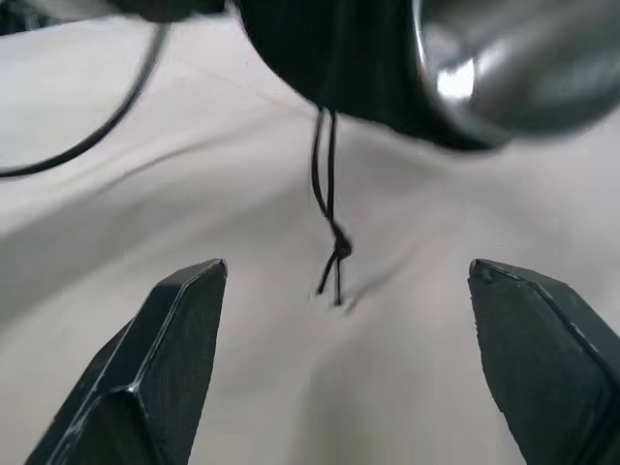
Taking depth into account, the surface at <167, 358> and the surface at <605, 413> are 7.0 cm apart.
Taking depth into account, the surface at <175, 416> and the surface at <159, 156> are 23.8 cm apart.
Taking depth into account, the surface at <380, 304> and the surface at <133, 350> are 12.3 cm apart.
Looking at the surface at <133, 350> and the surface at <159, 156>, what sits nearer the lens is the surface at <133, 350>.
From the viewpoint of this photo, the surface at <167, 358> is 6.4 cm away.
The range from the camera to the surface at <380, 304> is 16.7 cm.
